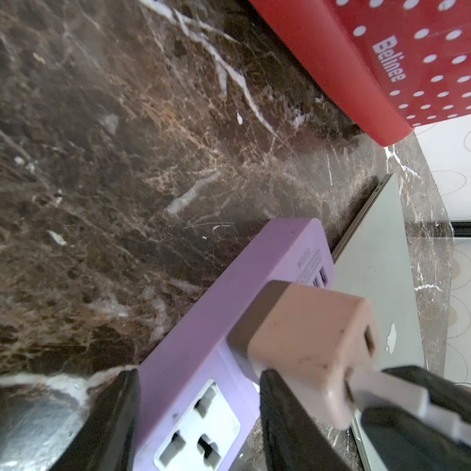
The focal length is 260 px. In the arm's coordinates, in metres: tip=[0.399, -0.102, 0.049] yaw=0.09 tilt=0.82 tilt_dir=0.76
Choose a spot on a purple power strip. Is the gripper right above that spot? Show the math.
Purple power strip: at (190, 367)
Spot straight below the gripper: (169, 366)
Offset right in the image ≈ 0.007 m
Offset up in the image ≈ -0.001 m
Image right, in the arm's axes = (cos(yaw), sin(yaw)) = (cos(0.09), sin(0.09)) = (0.996, 0.090)
Image up, in the arm's axes = (-sin(yaw), cos(yaw)) = (-0.090, 0.996)
Move = offset right · image right + offset up · image up = 0.007 · (0.996, 0.090) + (-0.001) · (-0.090, 0.996) = (0.007, 0.000) m
New position = tip + move = (0.399, -0.102) + (0.007, 0.000) = (0.406, -0.102) m
Distance to move = √(0.007² + 0.000²) = 0.007 m
Lined up (within 0.02 m)? 0.007 < 0.02, so yes
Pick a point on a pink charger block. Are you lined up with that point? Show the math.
Pink charger block: at (312, 338)
Spot straight below the gripper: (169, 366)
Offset right in the image ≈ 0.031 m
Offset up in the image ≈ 0.015 m
Image right, in the arm's axes = (cos(yaw), sin(yaw)) = (cos(0.09), sin(0.09)) = (0.996, 0.090)
Image up, in the arm's axes = (-sin(yaw), cos(yaw)) = (-0.090, 0.996)
Move = offset right · image right + offset up · image up = 0.031 · (0.996, 0.090) + 0.015 · (-0.090, 0.996) = (0.030, 0.018) m
New position = tip + move = (0.399, -0.102) + (0.030, 0.018) = (0.429, -0.084) m
Distance to move = √(0.030² + 0.018²) = 0.035 m
Lined up (within 0.02 m)? 0.035 ≥ 0.02, so no
